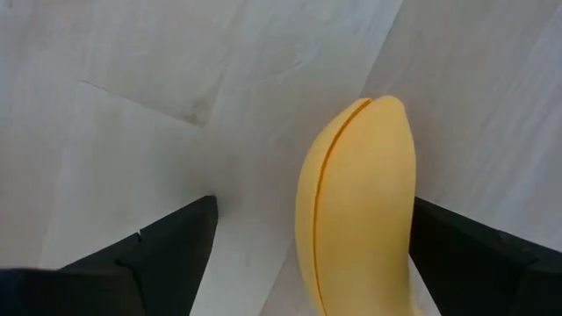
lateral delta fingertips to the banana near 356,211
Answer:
1.1 centimetres right
